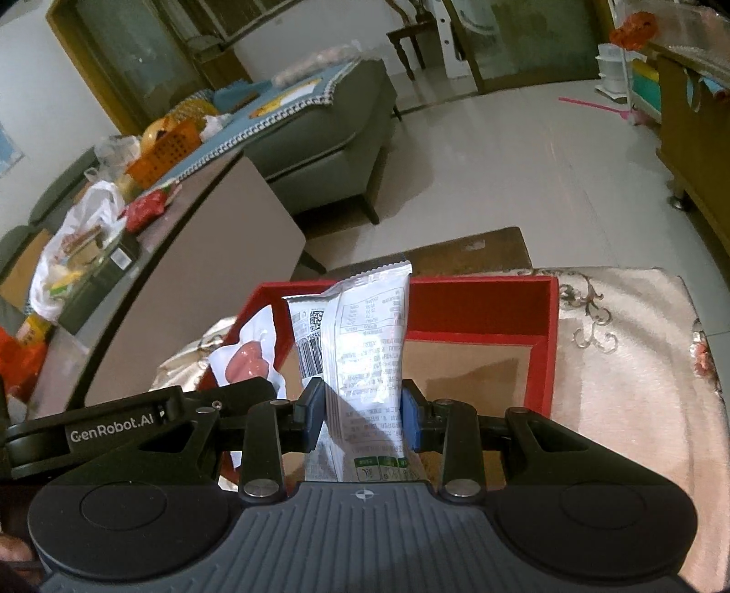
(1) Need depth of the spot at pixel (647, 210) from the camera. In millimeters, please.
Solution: Roughly 573 mm
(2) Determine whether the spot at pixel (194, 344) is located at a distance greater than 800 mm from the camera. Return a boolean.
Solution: False
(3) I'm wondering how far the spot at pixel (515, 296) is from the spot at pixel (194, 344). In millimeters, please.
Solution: Roughly 398 mm
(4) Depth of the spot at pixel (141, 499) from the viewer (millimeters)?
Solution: Roughly 45 mm
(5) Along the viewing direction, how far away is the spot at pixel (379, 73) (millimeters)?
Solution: Roughly 1065 mm
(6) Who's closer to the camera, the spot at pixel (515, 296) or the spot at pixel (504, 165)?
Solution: The spot at pixel (515, 296)
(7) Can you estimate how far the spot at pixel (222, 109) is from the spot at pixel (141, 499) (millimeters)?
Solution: Roughly 1748 mm
